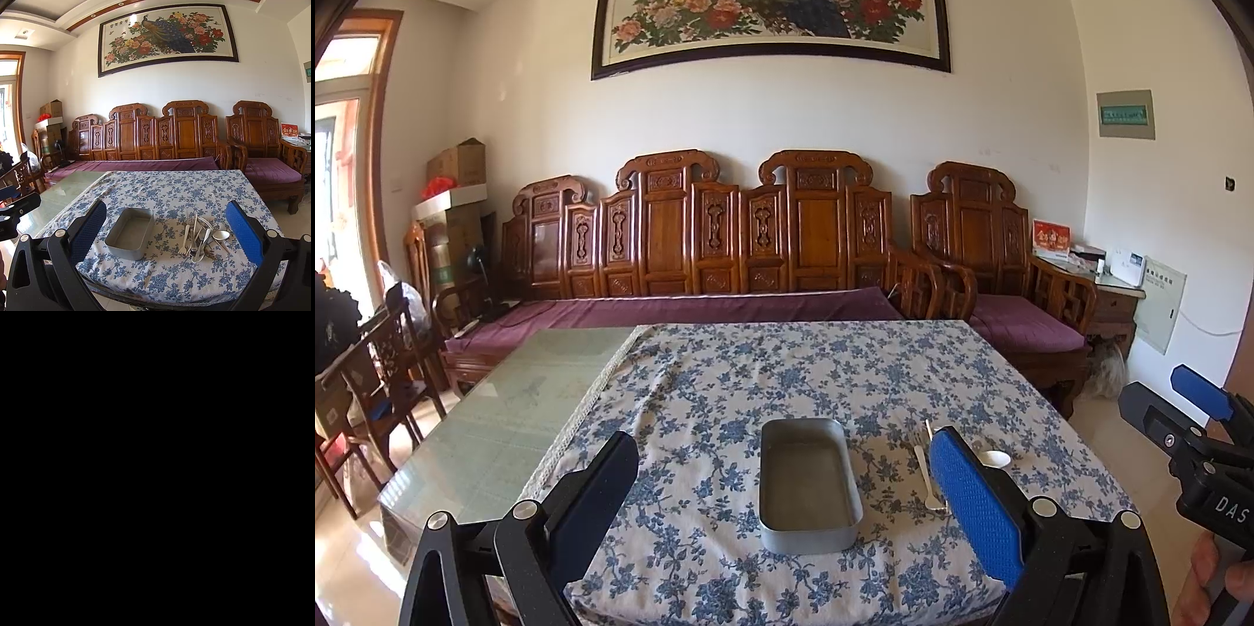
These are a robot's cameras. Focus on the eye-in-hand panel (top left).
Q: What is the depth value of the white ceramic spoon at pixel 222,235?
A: 400 millimeters.
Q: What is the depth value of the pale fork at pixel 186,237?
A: 431 millimeters.
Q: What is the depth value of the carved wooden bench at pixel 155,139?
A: 1685 millimeters.
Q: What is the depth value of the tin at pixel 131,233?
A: 478 millimeters.
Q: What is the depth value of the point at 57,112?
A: 1933 millimeters.
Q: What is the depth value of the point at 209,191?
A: 699 millimeters.
